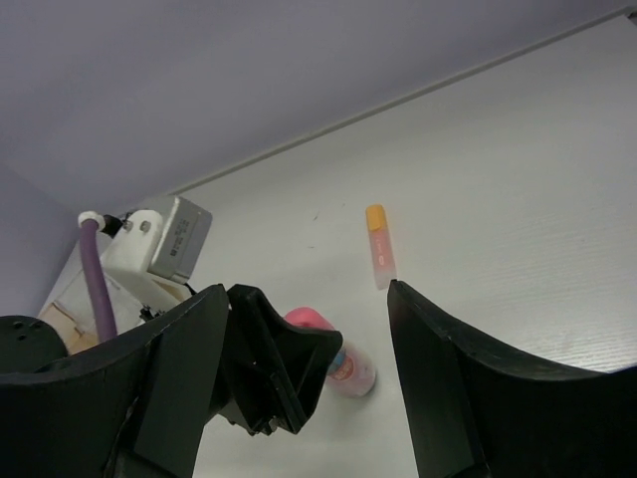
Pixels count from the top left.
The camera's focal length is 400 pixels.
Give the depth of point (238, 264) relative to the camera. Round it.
Roughly 0.59 m.
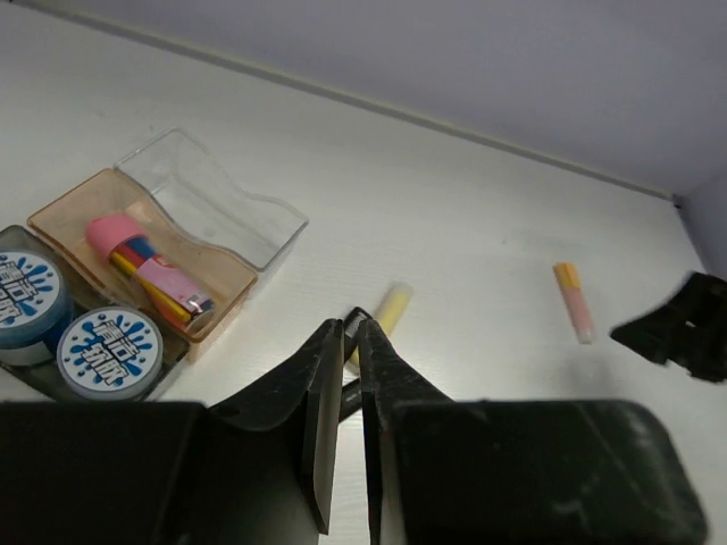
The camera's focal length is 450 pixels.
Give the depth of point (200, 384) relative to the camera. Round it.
Roughly 0.38 m.
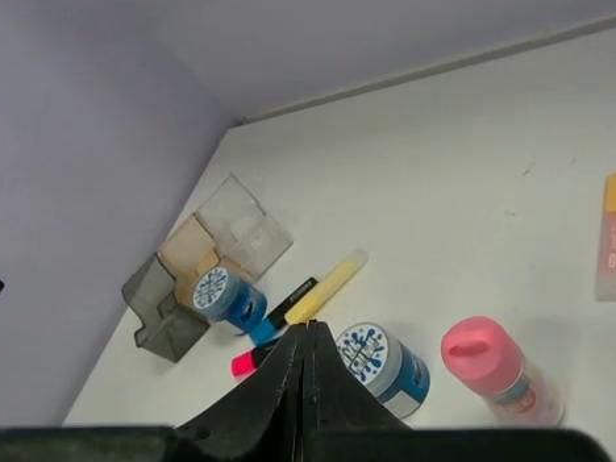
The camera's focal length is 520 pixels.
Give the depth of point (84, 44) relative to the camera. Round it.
Roughly 0.89 m.
